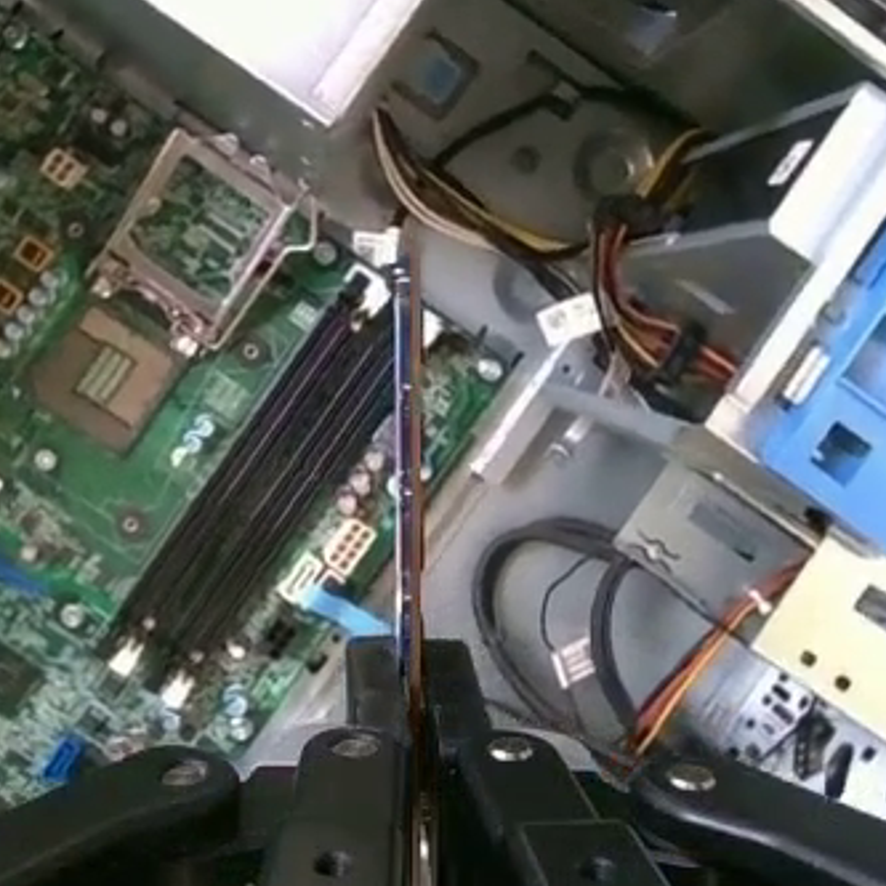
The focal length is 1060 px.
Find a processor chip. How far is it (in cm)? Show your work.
Pixel: (107, 376)
Endpoints: (58, 346), (156, 409)
Size in the image = √((156 − 58)² + (409 − 346)²) = 117 px
Real size ≈ 4.1 cm
Distance = focal length × real size / size in the image = 1060 × 4.1 / 117 = 37.1 cm
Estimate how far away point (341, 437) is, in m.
0.37
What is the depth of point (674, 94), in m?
0.35
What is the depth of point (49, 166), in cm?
35.8
